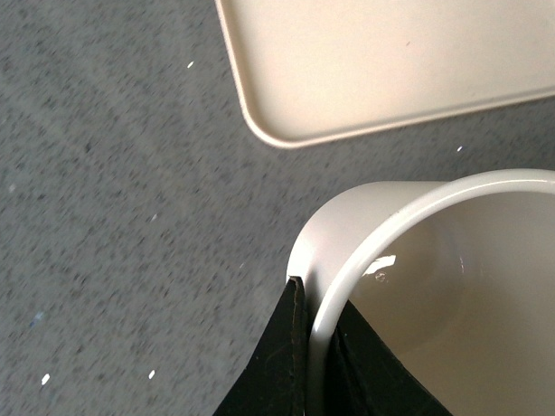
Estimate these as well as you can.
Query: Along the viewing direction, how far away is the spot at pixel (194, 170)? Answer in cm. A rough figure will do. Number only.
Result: 25
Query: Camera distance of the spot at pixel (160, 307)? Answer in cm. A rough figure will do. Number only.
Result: 23
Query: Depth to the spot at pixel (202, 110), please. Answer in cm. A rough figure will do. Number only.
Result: 26
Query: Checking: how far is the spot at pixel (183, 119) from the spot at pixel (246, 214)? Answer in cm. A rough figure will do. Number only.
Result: 8
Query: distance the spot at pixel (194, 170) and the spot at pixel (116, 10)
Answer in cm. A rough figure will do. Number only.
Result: 14
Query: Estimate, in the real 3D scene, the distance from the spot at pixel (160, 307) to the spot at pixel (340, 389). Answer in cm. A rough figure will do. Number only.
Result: 19
